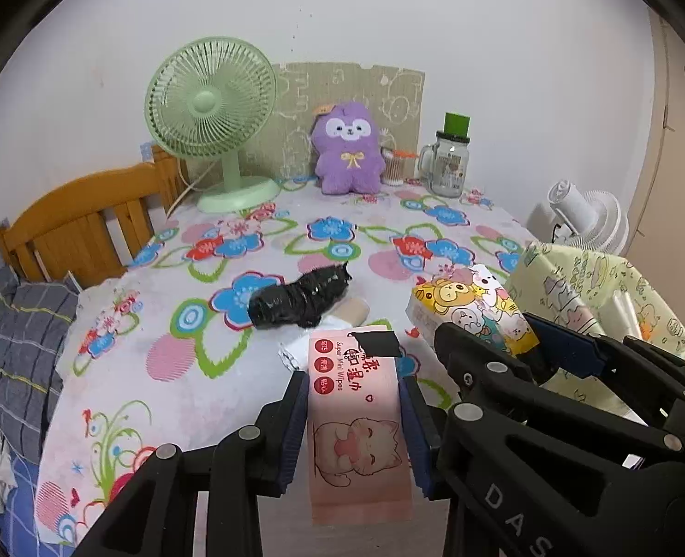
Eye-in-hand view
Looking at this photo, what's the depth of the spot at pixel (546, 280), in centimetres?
about 18.0 cm
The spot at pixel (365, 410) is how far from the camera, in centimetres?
about 10.5 cm
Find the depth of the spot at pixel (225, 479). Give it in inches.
about 2.1 in
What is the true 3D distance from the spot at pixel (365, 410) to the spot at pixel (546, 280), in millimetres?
about 177 mm
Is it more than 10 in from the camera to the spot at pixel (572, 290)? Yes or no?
no
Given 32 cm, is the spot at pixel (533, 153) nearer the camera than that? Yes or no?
no
